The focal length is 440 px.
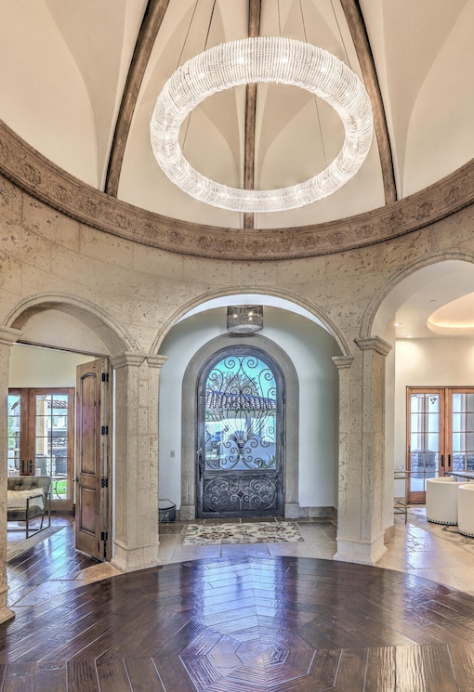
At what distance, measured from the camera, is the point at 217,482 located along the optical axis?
780cm

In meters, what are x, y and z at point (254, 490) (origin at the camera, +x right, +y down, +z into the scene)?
(0.31, 2.64, 7.85)

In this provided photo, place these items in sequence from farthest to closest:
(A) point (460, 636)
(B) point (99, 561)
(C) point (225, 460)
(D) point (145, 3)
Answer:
(C) point (225, 460)
(B) point (99, 561)
(D) point (145, 3)
(A) point (460, 636)

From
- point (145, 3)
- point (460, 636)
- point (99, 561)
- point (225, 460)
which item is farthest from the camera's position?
point (225, 460)

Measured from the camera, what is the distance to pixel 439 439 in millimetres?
9557

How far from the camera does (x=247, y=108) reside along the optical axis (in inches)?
229

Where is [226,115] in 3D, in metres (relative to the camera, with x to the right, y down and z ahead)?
(-0.14, -2.99, 5.94)

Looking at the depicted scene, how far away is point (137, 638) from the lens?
11.6 ft

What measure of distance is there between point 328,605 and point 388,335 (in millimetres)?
3820

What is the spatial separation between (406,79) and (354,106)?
95.4 inches

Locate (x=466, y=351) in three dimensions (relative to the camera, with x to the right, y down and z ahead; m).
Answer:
(5.10, 0.14, 9.75)

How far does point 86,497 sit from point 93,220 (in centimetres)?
353

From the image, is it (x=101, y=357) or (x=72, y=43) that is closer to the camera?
(x=72, y=43)

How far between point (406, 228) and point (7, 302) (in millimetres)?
4419

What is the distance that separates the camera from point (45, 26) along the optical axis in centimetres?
456

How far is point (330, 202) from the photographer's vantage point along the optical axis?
6.13 m

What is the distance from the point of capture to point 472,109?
4.79 metres

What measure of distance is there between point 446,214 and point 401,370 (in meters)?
5.38

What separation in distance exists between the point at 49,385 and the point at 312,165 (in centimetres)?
603

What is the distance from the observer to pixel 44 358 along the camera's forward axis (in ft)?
27.7

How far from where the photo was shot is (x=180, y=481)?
25.1 feet

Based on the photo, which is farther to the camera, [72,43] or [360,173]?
[360,173]

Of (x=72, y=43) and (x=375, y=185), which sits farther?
(x=375, y=185)
